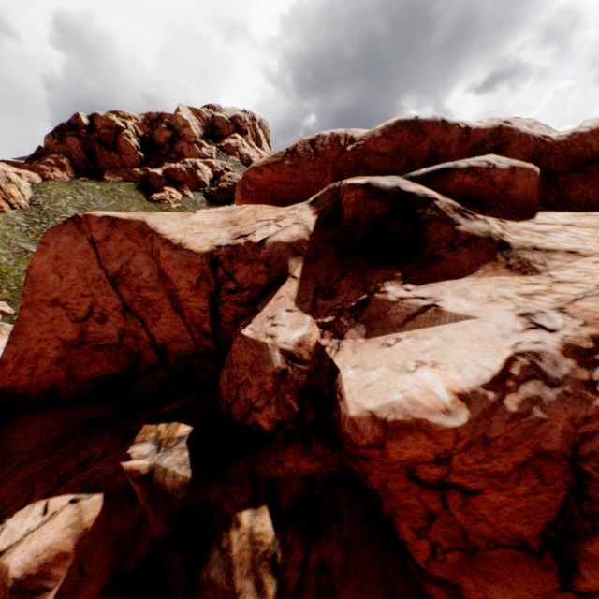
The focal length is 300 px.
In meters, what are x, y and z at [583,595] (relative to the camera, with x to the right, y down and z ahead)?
(6.55, 6.83, 6.91)

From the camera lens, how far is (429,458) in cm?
745

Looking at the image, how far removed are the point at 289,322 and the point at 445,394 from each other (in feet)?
21.1

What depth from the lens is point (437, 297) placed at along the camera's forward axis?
11664mm

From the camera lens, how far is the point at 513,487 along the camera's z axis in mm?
7242

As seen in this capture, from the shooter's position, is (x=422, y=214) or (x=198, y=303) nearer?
(x=422, y=214)

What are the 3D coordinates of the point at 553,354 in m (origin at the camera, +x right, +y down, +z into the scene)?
(6.76, 1.46, 7.97)

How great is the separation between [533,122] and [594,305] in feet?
89.5

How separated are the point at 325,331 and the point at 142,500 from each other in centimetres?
893

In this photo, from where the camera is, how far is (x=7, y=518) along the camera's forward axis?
11.5 m

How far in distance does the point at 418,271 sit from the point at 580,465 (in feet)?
27.1

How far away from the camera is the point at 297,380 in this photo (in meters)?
11.2

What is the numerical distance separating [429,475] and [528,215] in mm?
14233

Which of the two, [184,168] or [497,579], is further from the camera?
[184,168]

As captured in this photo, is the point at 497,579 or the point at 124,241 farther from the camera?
the point at 124,241

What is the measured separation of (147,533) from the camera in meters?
10.6

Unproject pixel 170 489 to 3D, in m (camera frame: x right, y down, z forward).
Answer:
(-4.31, 6.35, 10.03)

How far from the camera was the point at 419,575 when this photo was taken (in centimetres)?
833

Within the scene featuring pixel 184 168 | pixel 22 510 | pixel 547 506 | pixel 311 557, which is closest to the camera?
pixel 547 506

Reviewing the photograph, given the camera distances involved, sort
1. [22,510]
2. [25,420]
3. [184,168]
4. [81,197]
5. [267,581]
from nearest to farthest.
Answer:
[267,581], [22,510], [25,420], [81,197], [184,168]

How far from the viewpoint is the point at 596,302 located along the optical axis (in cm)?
902

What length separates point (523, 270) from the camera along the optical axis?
1177cm

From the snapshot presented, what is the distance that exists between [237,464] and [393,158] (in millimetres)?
19617
